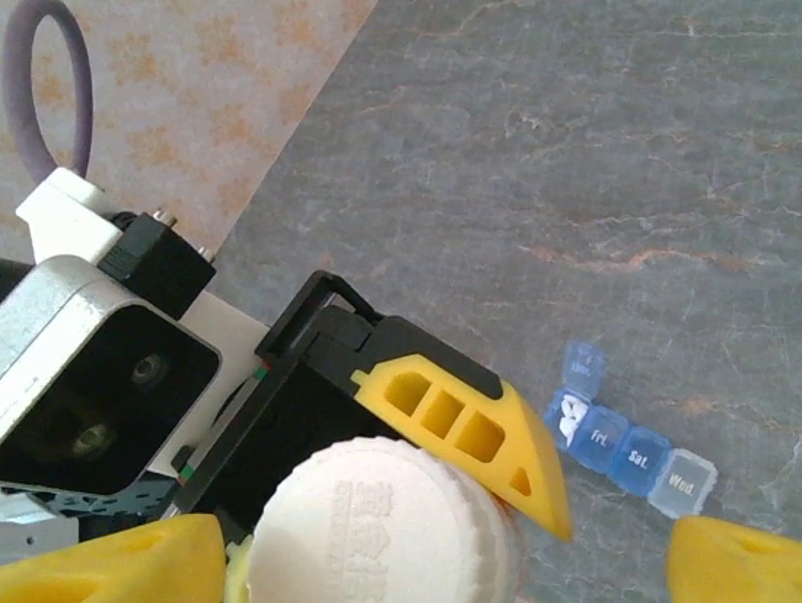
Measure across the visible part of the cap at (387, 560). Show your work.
Actual size ~ 4.8 cm
Edges: (251, 560), (514, 560)
Size in pixels = 514 - 251 = 263 px
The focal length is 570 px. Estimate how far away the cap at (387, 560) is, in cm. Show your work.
Depth = focal length * actual size / size in pixels = 570 * 4.8 / 263 = 10.4 cm
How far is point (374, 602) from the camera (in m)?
0.10
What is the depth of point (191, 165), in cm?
69.4
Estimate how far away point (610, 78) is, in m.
0.47
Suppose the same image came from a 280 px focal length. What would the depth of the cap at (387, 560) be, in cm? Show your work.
Depth = focal length * actual size / size in pixels = 280 * 4.8 / 263 = 5.1 cm
